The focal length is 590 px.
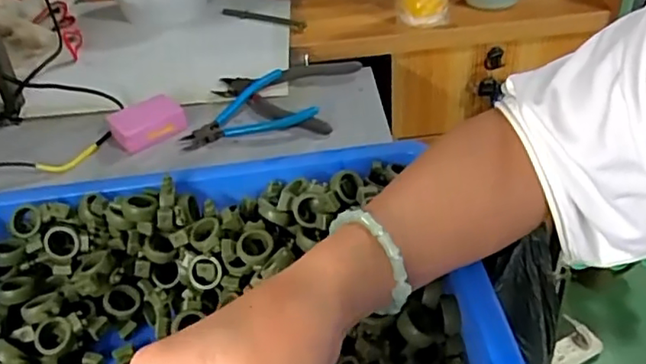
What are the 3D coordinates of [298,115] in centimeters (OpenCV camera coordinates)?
(-2.7, -7.2, 64.6)

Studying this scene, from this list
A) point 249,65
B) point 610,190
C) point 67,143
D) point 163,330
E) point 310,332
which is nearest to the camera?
point 310,332

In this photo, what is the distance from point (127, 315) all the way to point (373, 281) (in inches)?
8.90

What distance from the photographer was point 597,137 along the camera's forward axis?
317 millimetres

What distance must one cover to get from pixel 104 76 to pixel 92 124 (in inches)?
4.50

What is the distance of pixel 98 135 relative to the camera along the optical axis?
2.293 feet

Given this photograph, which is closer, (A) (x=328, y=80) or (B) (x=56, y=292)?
(B) (x=56, y=292)

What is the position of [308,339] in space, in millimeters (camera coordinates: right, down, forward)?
(-6, 66, 247)

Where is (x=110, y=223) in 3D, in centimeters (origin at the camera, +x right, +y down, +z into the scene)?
(-16.2, 3.2, 44.9)

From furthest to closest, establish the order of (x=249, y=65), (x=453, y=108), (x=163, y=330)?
1. (x=453, y=108)
2. (x=249, y=65)
3. (x=163, y=330)

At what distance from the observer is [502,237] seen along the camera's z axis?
36.4cm

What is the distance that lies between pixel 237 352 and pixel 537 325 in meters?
0.800

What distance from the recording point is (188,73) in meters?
0.806

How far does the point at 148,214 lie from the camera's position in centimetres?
44.0

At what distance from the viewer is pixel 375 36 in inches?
32.13

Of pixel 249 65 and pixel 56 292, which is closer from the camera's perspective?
pixel 56 292

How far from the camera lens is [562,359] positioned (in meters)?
1.212

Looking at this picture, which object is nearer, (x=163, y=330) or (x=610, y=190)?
(x=610, y=190)

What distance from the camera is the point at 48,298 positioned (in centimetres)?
42.2

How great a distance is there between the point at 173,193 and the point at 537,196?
26.0cm

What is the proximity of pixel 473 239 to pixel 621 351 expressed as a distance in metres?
1.079

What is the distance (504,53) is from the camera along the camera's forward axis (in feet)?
2.755

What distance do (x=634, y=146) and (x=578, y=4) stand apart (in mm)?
600
